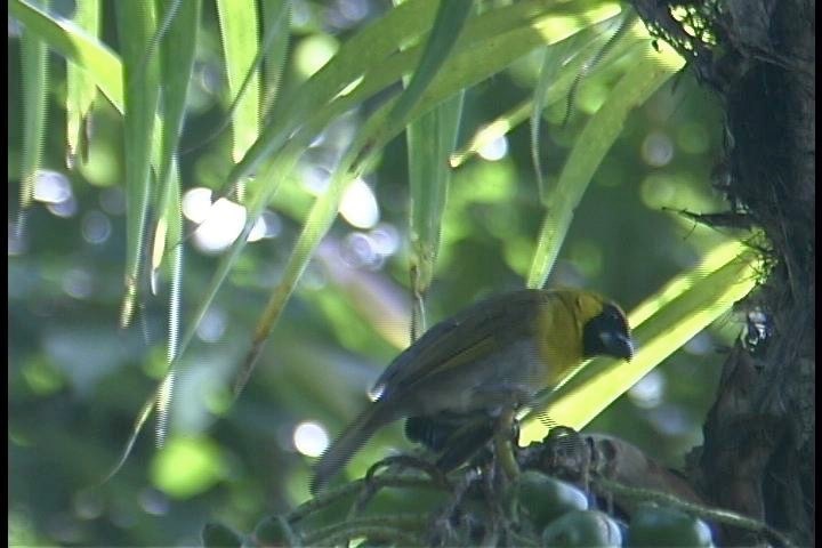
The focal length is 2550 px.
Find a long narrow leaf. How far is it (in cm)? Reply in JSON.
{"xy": [596, 153], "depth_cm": 108.5}
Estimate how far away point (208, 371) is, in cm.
181.2
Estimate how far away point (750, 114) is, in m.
0.996
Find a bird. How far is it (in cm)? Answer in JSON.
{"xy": [486, 361], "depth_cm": 132.9}
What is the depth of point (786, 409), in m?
0.977
